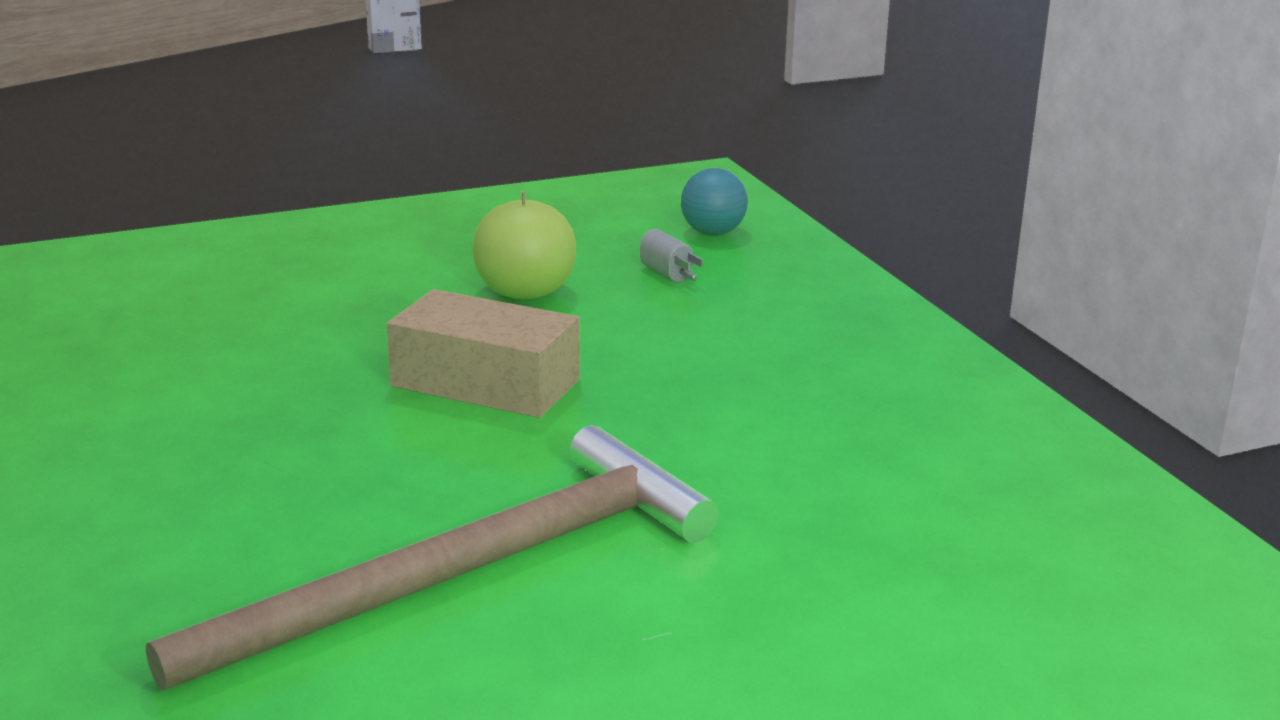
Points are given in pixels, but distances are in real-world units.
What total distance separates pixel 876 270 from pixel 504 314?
35.0cm

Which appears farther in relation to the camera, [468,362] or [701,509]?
[468,362]

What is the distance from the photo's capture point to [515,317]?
1048 mm

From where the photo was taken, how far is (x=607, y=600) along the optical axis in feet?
2.746

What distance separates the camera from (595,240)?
1.306m

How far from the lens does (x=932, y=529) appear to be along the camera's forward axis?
90.5 centimetres

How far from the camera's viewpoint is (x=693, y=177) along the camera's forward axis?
1.301 meters

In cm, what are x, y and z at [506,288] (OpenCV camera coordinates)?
(-10.0, -5.4, 116.7)

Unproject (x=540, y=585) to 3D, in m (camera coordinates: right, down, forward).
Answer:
(-0.054, 0.123, 0.849)

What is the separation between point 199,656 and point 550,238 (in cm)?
48.5

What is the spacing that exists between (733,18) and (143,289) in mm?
3788

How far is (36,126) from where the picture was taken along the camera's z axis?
374.1cm

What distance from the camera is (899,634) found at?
81.3cm

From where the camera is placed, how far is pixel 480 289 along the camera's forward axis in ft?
3.973

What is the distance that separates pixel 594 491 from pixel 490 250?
319 millimetres

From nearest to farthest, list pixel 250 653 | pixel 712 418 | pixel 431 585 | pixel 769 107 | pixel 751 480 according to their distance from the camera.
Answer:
1. pixel 250 653
2. pixel 431 585
3. pixel 751 480
4. pixel 712 418
5. pixel 769 107

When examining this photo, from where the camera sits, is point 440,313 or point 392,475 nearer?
point 392,475
